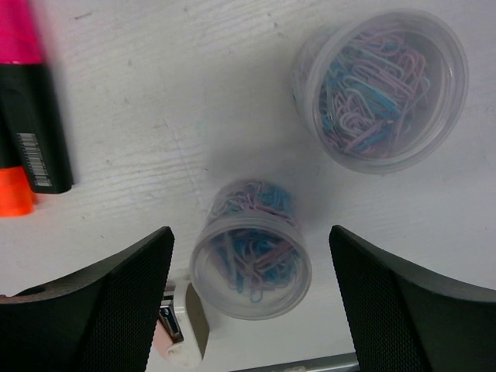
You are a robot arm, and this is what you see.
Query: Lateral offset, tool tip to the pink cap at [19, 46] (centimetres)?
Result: left by 11.2 centimetres
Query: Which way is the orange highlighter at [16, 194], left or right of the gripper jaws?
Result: left
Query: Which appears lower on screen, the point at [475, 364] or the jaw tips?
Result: the point at [475, 364]
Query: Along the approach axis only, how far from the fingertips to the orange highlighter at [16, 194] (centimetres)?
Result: ~3.2 centimetres
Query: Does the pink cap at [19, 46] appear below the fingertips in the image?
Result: no
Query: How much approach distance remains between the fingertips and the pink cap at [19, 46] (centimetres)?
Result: ~6.4 centimetres
